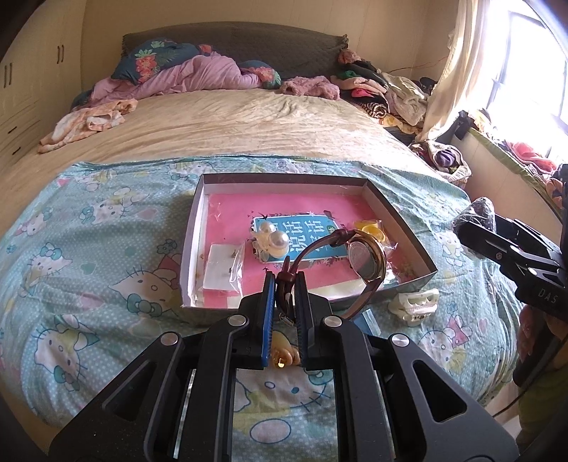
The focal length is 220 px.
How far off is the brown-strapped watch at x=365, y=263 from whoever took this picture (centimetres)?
12.9 centimetres.
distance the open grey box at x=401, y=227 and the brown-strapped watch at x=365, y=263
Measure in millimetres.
224 millimetres.
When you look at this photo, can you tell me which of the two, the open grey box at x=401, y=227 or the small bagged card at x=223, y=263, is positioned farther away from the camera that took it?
The open grey box.
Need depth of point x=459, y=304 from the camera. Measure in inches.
9.4 inches.
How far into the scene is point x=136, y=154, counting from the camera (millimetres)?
423 millimetres.
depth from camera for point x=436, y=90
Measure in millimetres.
1224 millimetres.
